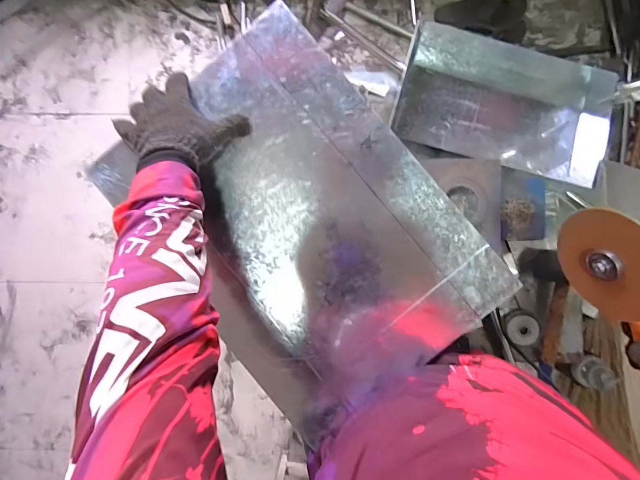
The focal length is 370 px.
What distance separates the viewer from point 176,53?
1.274 m

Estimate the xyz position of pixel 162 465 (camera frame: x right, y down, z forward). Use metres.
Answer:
(-0.088, 0.125, 0.208)

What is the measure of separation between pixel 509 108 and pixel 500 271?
0.420 m

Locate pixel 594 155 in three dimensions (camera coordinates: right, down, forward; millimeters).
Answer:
(495, -153, 673)

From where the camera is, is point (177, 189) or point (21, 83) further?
point (21, 83)

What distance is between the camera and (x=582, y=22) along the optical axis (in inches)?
49.68

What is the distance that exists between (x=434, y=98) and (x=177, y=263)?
61.7cm

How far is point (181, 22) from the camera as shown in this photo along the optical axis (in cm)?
125.6

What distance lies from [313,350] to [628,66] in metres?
1.515

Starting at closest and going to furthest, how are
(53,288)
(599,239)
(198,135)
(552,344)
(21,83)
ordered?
(599,239)
(198,135)
(552,344)
(21,83)
(53,288)

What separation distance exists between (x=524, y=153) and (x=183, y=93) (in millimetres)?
647

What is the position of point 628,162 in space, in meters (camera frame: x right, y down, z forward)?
(1.051, -0.266, 1.272)

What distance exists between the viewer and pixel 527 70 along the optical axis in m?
0.732

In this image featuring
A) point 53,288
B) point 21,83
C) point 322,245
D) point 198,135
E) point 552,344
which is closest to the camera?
point 198,135

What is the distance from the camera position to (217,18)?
3.978ft

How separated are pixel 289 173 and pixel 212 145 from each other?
0.108 m

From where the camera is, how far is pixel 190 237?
0.352 metres

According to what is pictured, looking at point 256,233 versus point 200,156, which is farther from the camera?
point 256,233

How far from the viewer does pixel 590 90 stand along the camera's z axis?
754 mm

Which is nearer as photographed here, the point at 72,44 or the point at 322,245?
the point at 322,245

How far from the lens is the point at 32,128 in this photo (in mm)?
1281

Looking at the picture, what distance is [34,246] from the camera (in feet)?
4.406

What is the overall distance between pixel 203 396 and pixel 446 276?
1.154ft
